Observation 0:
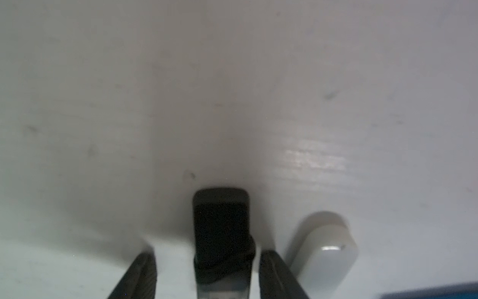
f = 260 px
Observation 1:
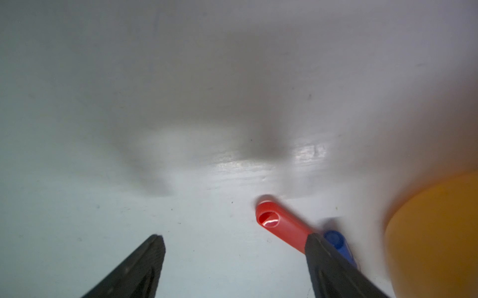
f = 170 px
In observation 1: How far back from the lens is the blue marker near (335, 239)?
Estimated at 11.9 centimetres.
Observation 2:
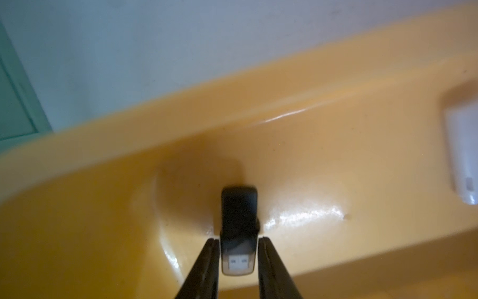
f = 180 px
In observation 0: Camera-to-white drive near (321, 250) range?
I'd estimate 9.1 centimetres.
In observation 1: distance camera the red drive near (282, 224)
About 11.5 centimetres.
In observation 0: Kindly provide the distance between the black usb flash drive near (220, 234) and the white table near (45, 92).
I get 6.3 centimetres.
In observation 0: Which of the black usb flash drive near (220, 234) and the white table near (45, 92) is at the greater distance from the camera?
The black usb flash drive is the more distant one.
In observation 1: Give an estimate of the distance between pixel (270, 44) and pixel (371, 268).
My estimate is 19.4 centimetres.
